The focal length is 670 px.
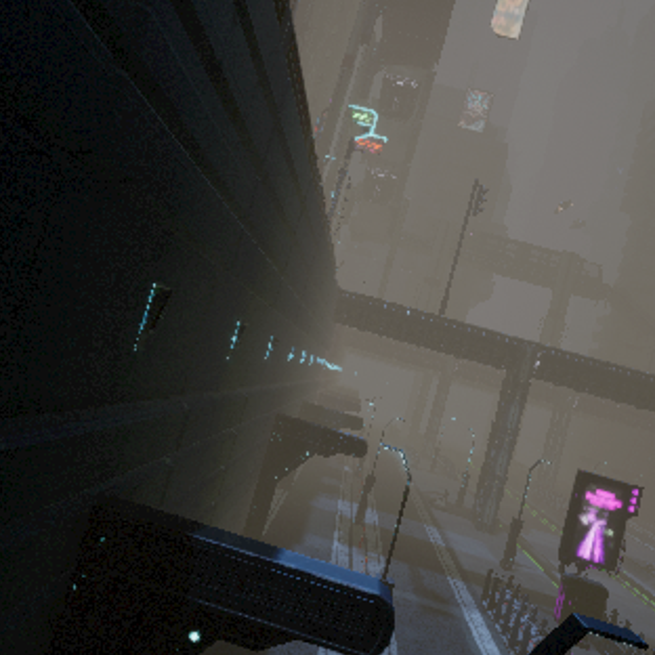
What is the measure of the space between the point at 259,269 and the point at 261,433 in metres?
9.87

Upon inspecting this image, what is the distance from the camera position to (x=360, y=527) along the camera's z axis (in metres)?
33.7

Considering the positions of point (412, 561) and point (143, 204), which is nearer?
point (143, 204)

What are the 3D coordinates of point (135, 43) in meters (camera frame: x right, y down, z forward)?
(-1.63, -2.41, 5.52)

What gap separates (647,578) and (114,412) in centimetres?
4676

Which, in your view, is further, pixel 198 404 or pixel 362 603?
pixel 198 404

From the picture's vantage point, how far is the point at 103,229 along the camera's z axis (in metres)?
6.44

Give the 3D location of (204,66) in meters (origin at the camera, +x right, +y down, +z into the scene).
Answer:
(-1.45, -3.06, 7.66)

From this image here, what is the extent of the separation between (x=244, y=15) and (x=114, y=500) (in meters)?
6.18

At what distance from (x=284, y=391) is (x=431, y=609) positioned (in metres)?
9.35

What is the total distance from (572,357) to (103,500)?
3873 cm

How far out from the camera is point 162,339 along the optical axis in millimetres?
9355

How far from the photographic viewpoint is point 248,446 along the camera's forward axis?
20.2 metres

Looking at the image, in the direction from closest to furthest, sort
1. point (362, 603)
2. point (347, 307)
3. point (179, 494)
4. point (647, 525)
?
point (362, 603), point (179, 494), point (347, 307), point (647, 525)

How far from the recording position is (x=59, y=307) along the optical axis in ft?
19.7

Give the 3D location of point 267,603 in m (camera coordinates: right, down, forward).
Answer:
(-0.68, 3.04, 7.64)

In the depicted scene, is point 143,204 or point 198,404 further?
point 198,404

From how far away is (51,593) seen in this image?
24.5 ft

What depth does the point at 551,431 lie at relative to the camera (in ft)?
261

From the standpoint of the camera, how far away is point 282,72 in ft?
35.8

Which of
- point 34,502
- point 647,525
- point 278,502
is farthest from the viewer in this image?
point 647,525

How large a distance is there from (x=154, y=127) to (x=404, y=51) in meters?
62.3

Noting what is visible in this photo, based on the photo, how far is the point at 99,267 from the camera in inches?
260
